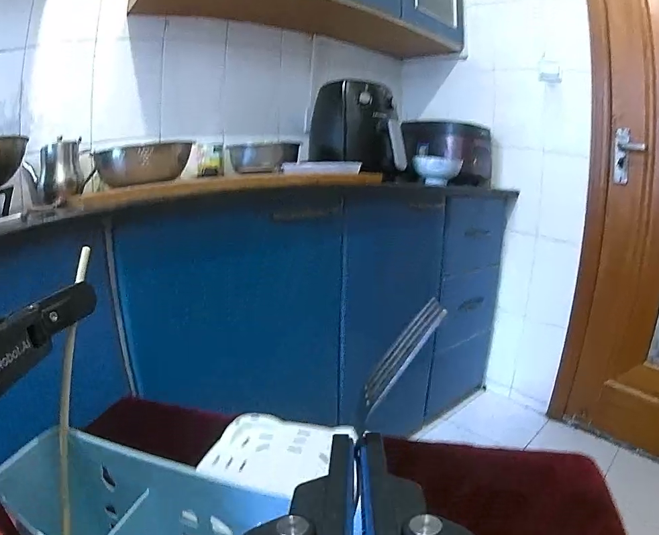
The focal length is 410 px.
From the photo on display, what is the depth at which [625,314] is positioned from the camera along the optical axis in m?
1.07

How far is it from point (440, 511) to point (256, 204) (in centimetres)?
57.8

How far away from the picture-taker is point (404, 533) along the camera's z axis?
0.07 m

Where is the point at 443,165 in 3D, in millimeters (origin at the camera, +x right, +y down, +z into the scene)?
(314, -296, 1109)

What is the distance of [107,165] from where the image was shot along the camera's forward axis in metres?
0.70

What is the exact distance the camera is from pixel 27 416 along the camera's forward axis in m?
0.49

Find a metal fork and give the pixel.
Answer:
(401,356)

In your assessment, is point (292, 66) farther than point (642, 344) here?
Yes

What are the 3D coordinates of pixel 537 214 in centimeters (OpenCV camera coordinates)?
(70.5, -20.8, 128.8)

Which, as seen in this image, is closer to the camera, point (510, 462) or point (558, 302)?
point (510, 462)

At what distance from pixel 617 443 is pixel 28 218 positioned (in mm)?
1700

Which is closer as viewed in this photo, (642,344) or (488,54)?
(642,344)

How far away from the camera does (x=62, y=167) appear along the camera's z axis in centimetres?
79.3

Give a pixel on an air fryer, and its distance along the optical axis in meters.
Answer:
(358, 121), 1.087 meters

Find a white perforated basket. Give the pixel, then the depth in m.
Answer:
[278, 446], 0.255 m

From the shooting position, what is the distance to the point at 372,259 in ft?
3.10

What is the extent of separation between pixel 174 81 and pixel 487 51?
1.08 meters

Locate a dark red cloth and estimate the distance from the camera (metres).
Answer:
(519, 492), 0.298 metres

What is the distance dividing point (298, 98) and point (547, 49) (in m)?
0.87

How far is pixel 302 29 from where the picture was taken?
1243 millimetres

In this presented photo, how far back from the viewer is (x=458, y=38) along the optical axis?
133.3 cm

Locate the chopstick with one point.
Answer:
(65, 412)

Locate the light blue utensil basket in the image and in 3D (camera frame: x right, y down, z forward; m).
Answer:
(35, 483), at (-0.159, 0.103, 0.153)
